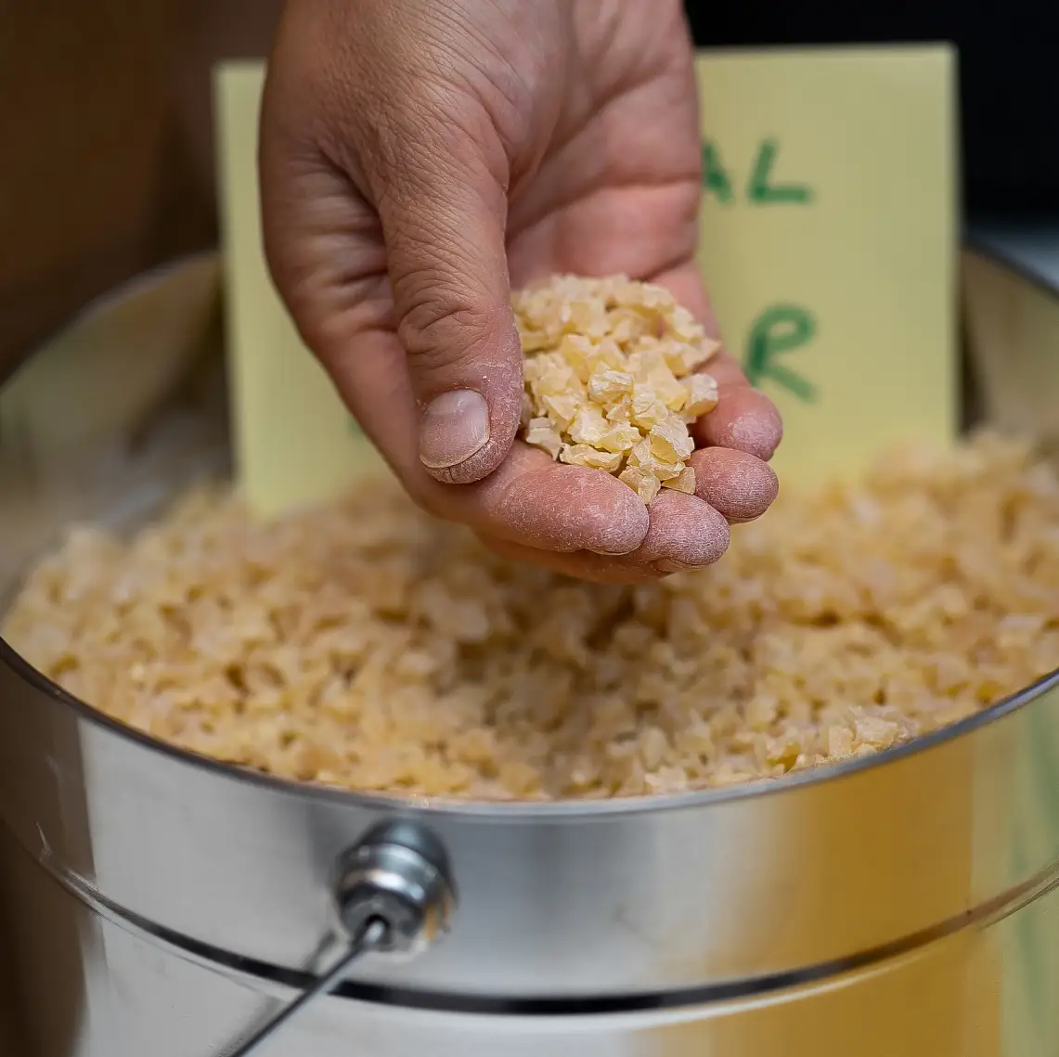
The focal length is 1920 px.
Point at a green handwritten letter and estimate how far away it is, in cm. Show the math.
Pixel: (779, 344)
Edges: (779, 305), (783, 388)
Apparent size = √((783 - 779)² + (388 - 305)²) = 83 px
Physical size ≈ 2.4 cm
Depth = focal length × physical size / apparent size = 1920 × 2.4 / 83 = 55.5 cm
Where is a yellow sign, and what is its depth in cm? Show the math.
Pixel: (768, 264)
Edges: (233, 350), (953, 217)
Apparent size = √((953 - 233)² + (350 - 217)²) = 732 px
Physical size ≈ 21.1 cm
Depth = focal length × physical size / apparent size = 1920 × 21.1 / 732 = 55.3 cm
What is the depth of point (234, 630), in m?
0.486
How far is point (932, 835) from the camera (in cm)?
37.2
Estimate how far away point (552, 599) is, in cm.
48.8
